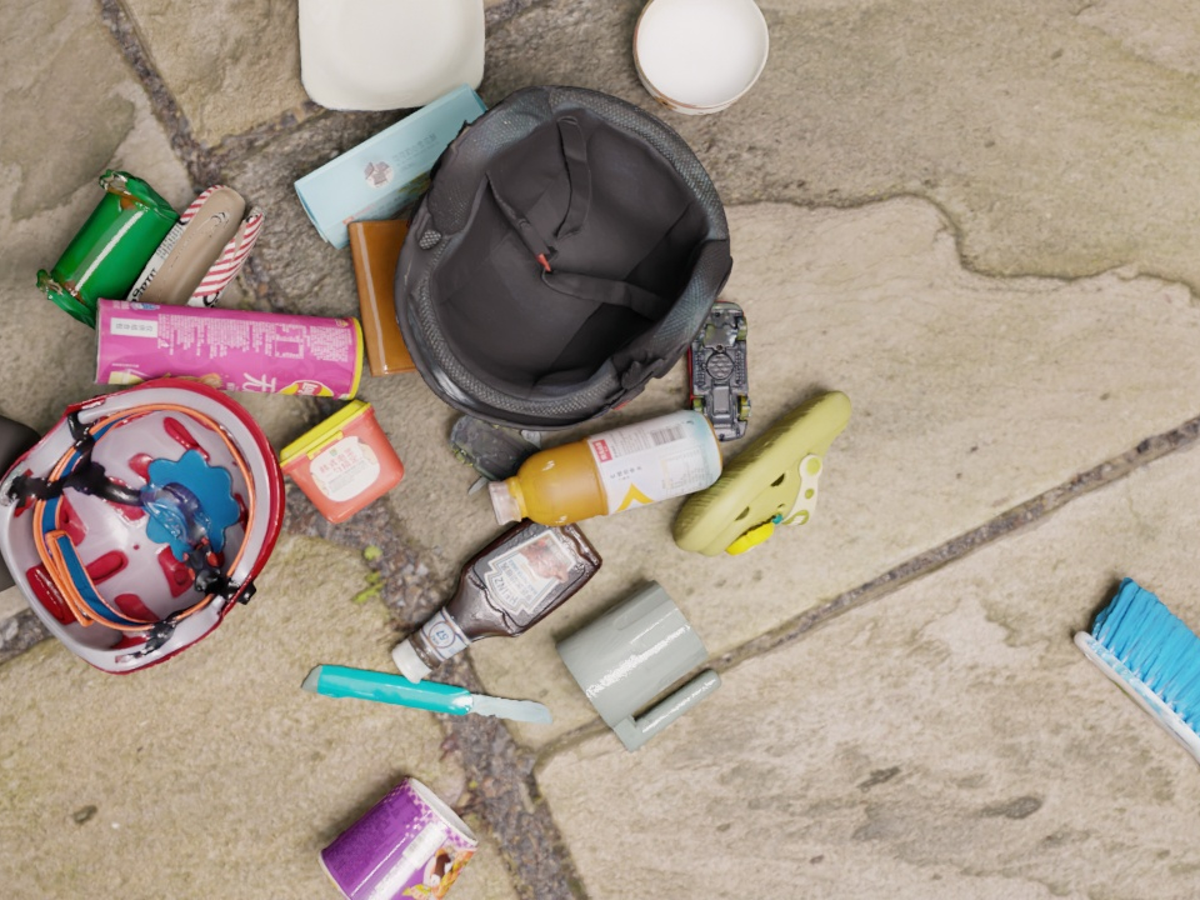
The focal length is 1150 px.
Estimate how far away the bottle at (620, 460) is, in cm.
94.2
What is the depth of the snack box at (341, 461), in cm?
98.0
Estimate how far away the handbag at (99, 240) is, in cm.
97.2
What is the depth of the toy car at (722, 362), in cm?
98.7
